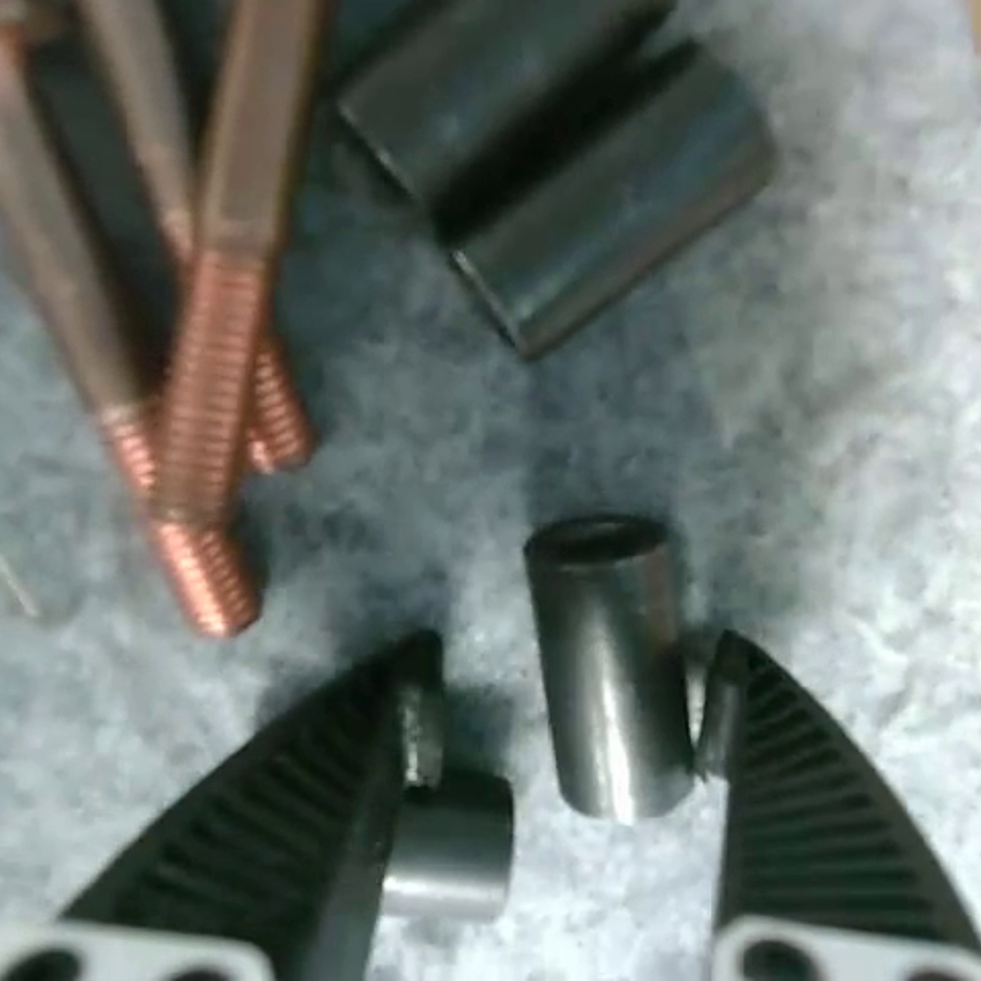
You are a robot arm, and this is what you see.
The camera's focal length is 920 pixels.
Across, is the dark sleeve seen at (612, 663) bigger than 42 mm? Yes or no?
No
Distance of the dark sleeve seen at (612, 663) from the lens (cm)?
~10.9 cm
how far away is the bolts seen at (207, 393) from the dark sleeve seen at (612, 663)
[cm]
~5.5 cm
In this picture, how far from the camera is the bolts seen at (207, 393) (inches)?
~3.7 in
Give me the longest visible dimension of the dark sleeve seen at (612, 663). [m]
~0.038 m
